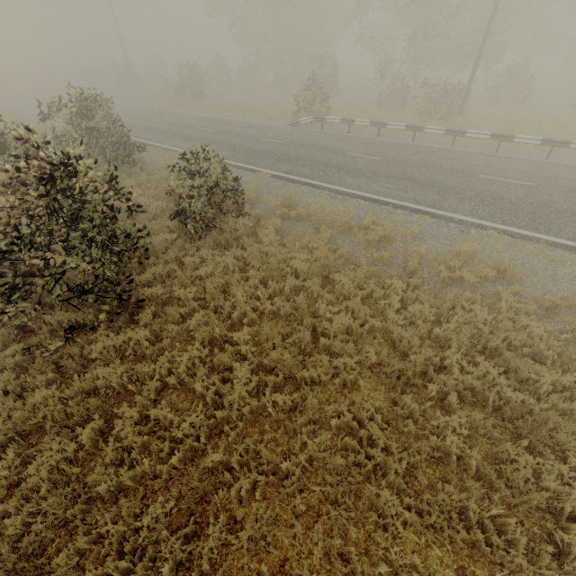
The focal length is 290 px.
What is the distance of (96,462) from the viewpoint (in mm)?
4605

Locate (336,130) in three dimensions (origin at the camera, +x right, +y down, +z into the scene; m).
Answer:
(3.13, -10.20, 18.70)

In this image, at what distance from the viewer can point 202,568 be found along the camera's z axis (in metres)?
3.60

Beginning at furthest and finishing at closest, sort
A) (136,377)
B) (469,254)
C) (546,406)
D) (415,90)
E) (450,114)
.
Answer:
(415,90) → (450,114) → (469,254) → (136,377) → (546,406)

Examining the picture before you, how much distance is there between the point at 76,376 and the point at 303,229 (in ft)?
23.0

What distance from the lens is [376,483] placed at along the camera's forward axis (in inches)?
166

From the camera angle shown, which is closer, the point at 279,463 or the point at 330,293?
the point at 279,463

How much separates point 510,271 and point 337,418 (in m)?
5.67

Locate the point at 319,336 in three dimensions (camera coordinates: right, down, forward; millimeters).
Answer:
(687, 1035, 6191)

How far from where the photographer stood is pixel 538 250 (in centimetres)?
789

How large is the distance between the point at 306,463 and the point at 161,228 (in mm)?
7935

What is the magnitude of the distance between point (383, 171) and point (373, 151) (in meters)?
2.72

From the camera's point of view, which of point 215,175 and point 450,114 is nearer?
point 215,175

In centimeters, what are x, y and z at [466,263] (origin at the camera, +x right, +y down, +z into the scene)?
(478, -66, 770)

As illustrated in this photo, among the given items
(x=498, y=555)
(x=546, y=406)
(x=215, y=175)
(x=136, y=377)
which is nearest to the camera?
(x=498, y=555)

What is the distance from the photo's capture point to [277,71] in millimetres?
30656

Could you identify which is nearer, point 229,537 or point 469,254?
point 229,537

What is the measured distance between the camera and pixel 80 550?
372cm

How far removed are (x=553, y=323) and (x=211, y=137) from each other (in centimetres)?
1866

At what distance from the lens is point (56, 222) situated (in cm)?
555

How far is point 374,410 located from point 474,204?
8479 millimetres

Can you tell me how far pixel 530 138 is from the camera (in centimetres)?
1277

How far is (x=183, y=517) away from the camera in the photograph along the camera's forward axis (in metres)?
4.02
